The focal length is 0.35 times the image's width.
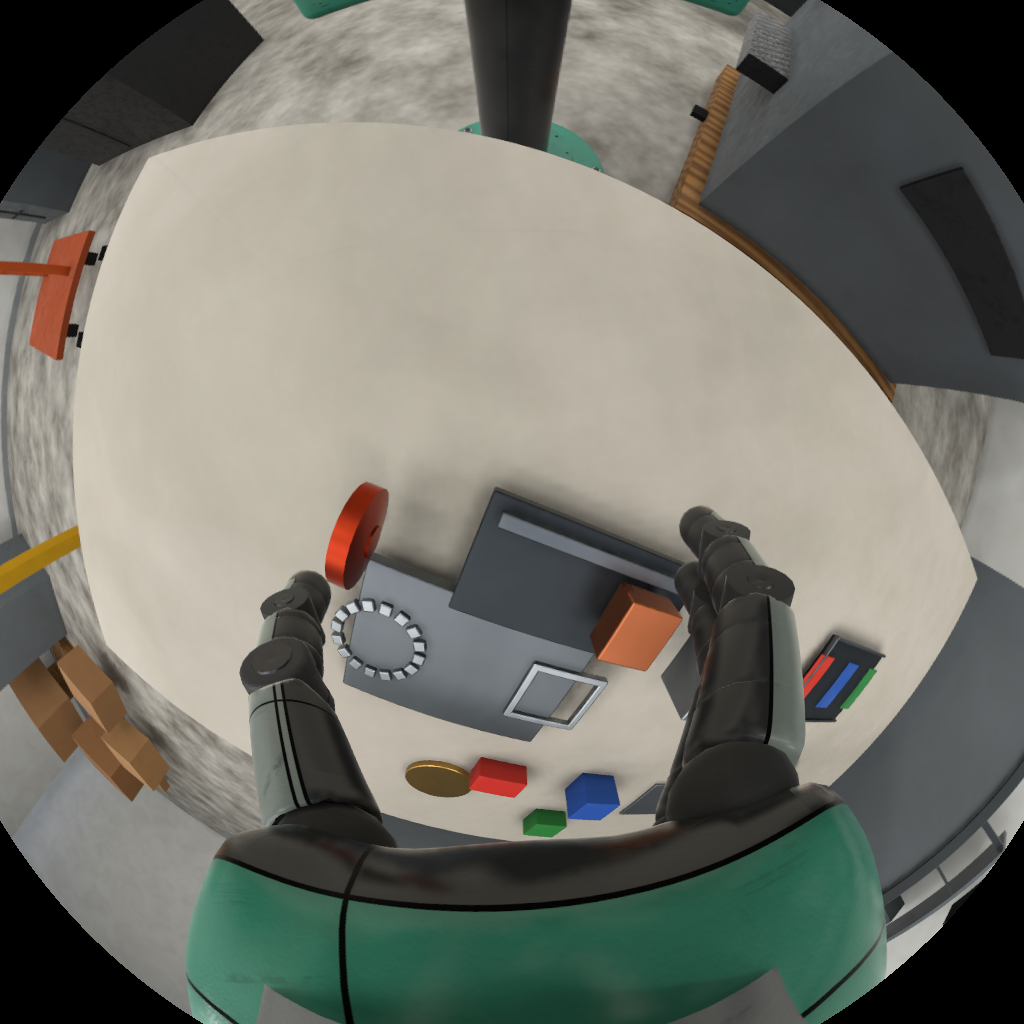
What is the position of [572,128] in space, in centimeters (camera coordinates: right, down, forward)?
(19.9, -126.0, 68.6)

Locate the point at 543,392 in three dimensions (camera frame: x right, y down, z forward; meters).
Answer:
(0.022, -0.083, 0.240)

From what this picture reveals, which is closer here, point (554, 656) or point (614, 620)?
point (614, 620)

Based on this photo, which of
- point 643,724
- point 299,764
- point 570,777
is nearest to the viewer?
point 299,764

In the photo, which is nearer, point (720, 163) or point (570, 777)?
point (570, 777)

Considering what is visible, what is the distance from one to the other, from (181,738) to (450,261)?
3.791 m

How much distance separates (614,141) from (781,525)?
4.293 feet

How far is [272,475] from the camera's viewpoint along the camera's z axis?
10.10 inches

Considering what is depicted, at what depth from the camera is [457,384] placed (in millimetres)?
238

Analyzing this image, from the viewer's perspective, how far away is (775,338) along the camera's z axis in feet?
0.725

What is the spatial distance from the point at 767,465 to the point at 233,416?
1.521 ft

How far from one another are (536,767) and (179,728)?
333.7 cm

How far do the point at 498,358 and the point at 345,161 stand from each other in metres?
0.234

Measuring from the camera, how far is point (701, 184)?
0.650 m

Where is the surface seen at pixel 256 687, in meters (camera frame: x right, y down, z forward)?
(-0.058, 0.040, 0.060)

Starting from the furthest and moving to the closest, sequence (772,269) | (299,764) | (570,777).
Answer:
(772,269) → (570,777) → (299,764)

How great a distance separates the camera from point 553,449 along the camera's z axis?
25.3cm

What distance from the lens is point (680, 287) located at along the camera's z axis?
0.701 feet

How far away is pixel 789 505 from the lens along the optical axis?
0.265 m

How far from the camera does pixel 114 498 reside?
0.853ft

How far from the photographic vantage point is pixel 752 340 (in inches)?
8.79

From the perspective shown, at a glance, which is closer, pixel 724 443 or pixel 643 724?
pixel 724 443

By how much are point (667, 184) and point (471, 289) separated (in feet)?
3.879
